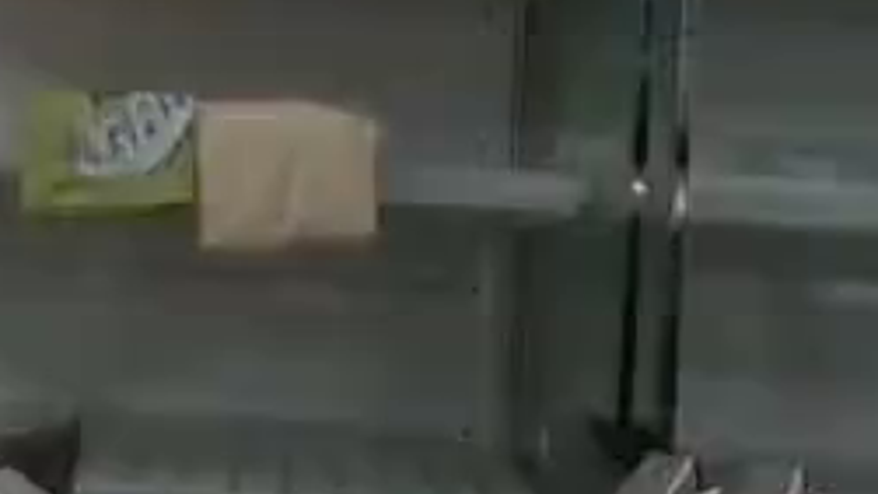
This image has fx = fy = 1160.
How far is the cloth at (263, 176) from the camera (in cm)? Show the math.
Physical span ≈ 18.6 cm
Opposite edges: (201, 176), (376, 176)
Span in pixels = 376 - 201 = 175 px
Distance from the camera = focal length * physical span / span in pixels = 1160 * 18.6 / 175 = 123.3 cm
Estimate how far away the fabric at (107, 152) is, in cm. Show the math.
Physical span ≈ 17.9 cm
Opposite edges: (26, 152), (194, 152)
Span in pixels = 194 - 26 = 168 px
Distance from the camera = focal length * physical span / span in pixels = 1160 * 17.9 / 168 = 123.6 cm
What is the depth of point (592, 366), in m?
1.261
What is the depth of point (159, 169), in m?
1.229
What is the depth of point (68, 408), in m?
1.587
